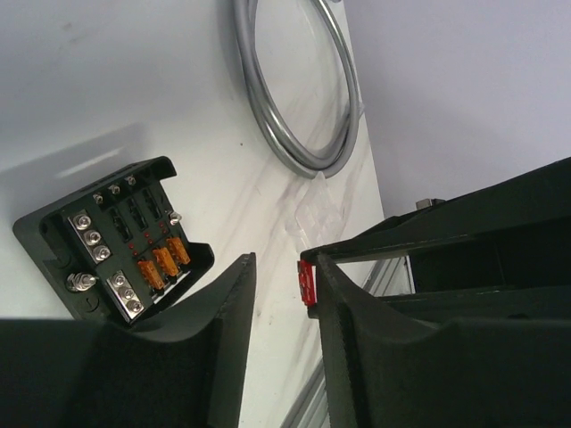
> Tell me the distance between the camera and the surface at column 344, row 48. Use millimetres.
507
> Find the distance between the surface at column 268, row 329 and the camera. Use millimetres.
359
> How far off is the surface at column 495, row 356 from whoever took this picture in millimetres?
31
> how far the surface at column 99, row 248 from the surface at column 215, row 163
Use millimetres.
138
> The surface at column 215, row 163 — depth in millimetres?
305
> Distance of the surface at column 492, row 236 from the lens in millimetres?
145
